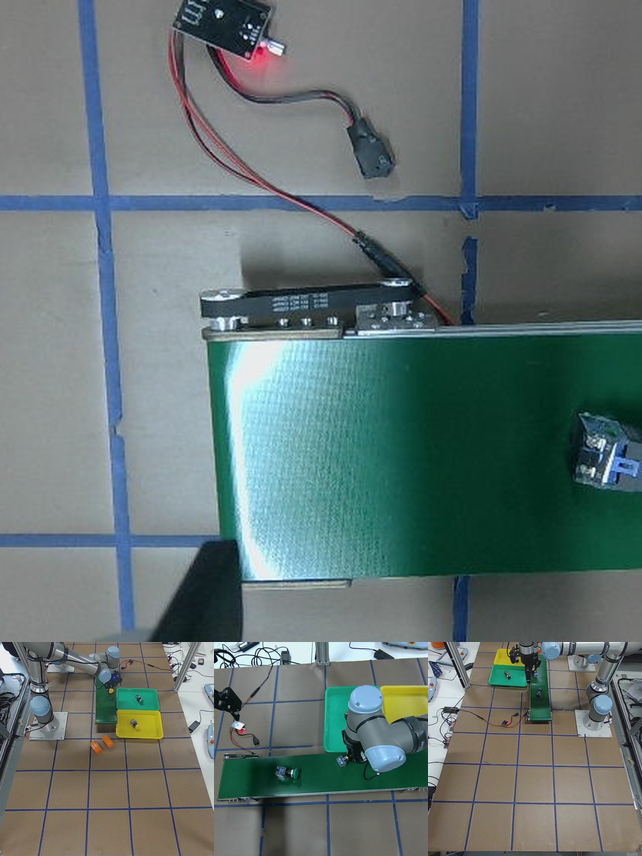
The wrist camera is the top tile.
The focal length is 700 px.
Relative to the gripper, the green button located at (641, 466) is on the right.
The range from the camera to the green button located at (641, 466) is 39.3 cm.
